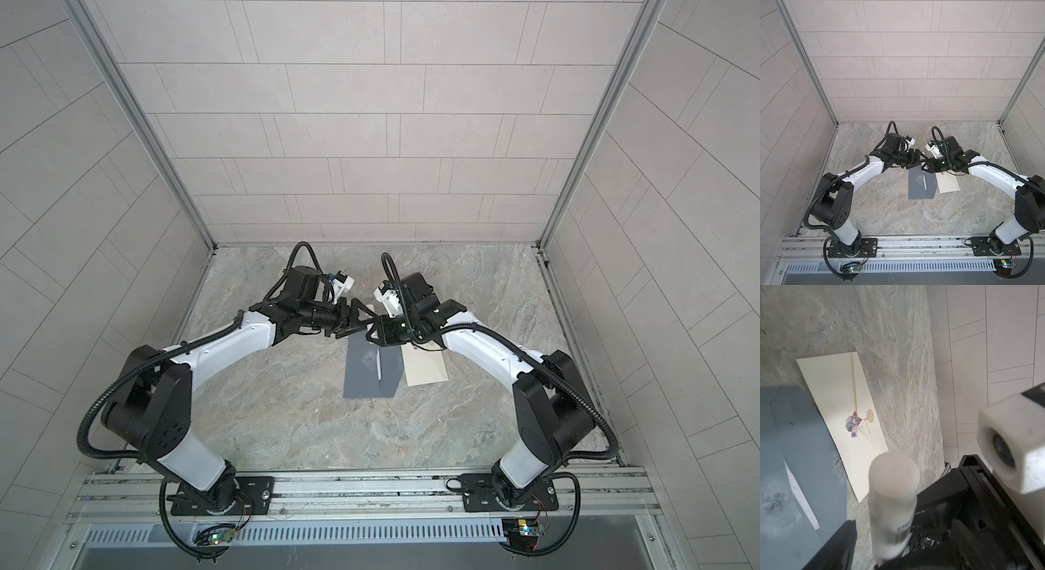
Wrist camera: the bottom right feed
### How much should the claw move across and up or down to aim at the cream envelope @ (837, 403)?
4 inches to the left, then 1 inch up.

### Straight-line distance, gripper fingertips to the white letter @ (800, 497)?
7 inches.

### How far sideways must you move the gripper to be aligned with the small sticker @ (853, 424)?
3 inches to the left.

